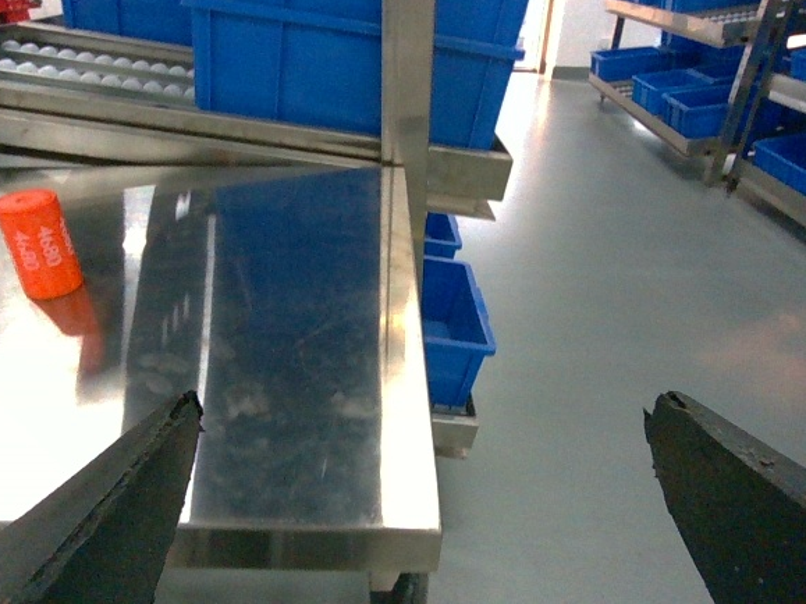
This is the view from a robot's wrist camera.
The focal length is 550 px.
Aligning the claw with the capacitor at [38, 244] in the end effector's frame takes 285 millimeters left and 128 millimeters down.
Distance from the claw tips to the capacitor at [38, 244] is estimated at 449 millimeters.
